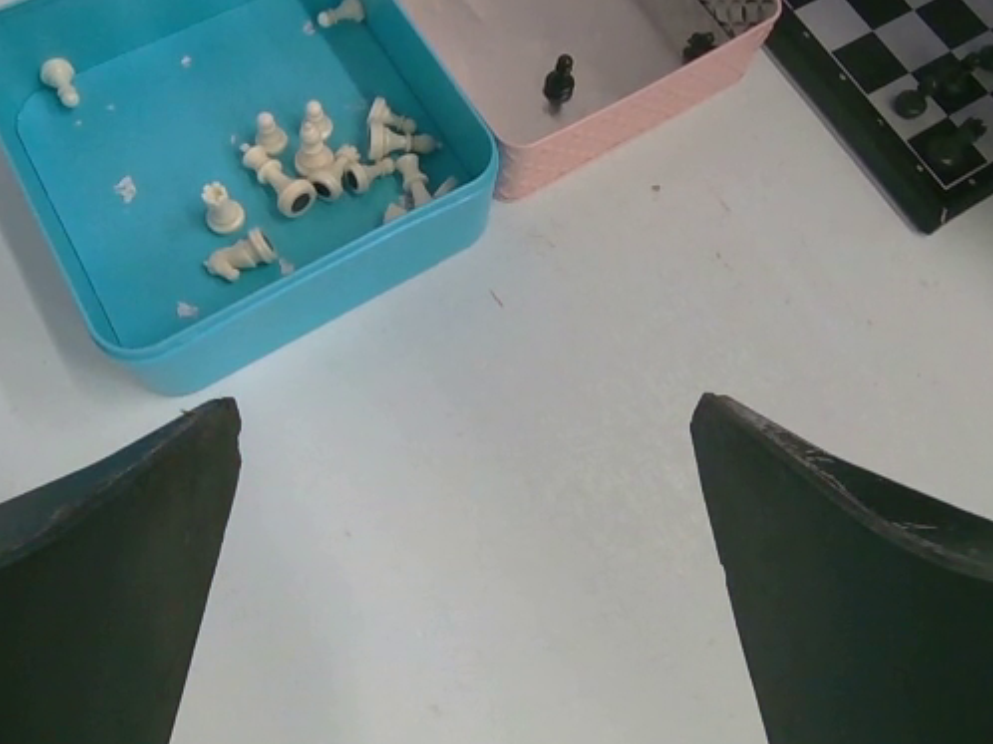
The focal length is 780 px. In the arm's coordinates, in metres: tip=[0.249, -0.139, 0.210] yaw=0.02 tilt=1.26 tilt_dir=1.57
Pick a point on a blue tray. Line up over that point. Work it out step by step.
Blue tray: pixel (194, 36)
Where the gripper would land: (444, 530)
Gap right in the image: about -0.136 m
Gap up in the image: about 0.250 m
Image right, in the arm's axes = (cos(yaw), sin(yaw)) = (cos(0.02), sin(0.02)) = (1.000, 0.020)
Image up, in the arm's axes = (-sin(yaw), cos(yaw)) = (-0.020, 1.000)
Move = gap right * image right + gap up * image up = -0.136 * (1.000, 0.020) + 0.250 * (-0.020, 1.000) = (-0.141, 0.247) m
New position = tip + move = (0.249, -0.139) + (-0.141, 0.247) = (0.108, 0.108) m
Length of the move = sqrt((-0.141)^2 + 0.247^2) = 0.284 m
Lined up before the move (within 0.02 m)? 0.284 >= 0.02, so no
